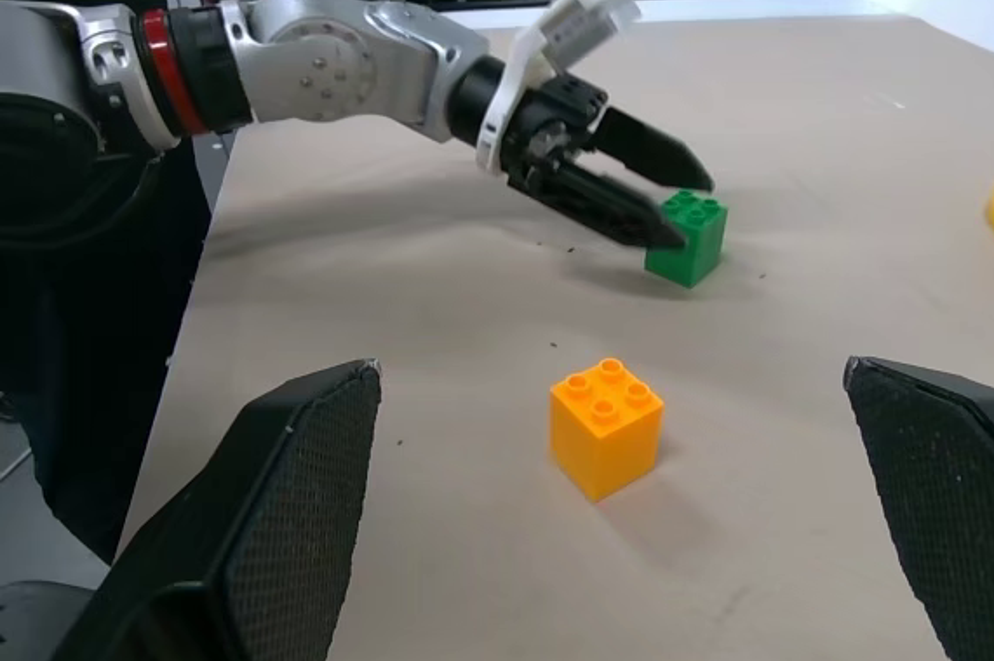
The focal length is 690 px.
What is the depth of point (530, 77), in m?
0.338
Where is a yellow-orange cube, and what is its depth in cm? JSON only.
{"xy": [606, 428], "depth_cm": 24.2}
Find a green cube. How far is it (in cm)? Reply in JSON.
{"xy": [693, 233], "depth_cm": 35.6}
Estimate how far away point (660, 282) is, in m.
0.381
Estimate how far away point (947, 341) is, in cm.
35.5
